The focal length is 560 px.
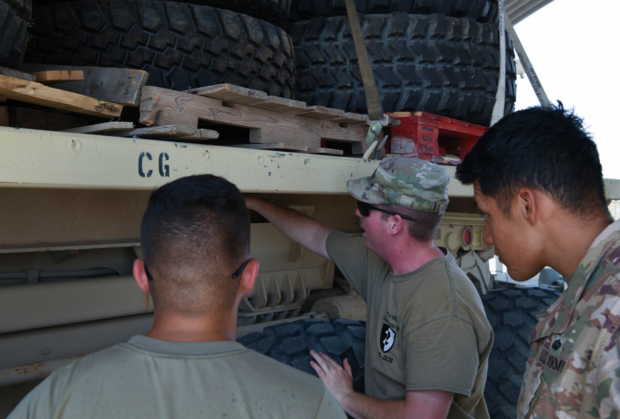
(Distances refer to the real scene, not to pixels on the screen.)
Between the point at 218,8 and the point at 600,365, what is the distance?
222 cm

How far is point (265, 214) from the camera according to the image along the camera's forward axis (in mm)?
2611

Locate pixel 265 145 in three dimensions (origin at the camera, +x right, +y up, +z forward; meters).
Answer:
(-0.17, 0.25, 2.16)

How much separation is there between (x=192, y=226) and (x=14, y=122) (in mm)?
1215

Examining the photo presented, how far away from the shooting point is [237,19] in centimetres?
258

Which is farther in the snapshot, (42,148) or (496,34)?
(496,34)

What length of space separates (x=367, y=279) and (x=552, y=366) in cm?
118

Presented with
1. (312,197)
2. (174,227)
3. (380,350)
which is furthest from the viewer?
(312,197)

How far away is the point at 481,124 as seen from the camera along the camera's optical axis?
3.61 m

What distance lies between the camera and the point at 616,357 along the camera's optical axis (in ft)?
3.69

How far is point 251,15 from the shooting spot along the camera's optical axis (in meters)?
2.82

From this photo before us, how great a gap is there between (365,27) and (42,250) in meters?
2.17

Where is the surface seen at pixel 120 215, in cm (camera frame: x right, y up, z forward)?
(-83, -3, 244)

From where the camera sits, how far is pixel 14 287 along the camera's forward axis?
226 centimetres

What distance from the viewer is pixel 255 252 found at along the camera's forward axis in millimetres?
3107

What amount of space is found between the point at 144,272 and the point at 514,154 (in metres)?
0.96

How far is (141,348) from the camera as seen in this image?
1.11 m

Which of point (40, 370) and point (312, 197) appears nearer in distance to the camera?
point (40, 370)

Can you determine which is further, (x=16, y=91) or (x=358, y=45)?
(x=358, y=45)

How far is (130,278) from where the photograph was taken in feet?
8.47

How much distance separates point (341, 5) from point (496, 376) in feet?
7.71

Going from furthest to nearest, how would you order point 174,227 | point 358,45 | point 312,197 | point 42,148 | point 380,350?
point 312,197, point 358,45, point 380,350, point 42,148, point 174,227

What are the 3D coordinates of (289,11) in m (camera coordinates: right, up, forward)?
(-0.13, 1.24, 3.50)
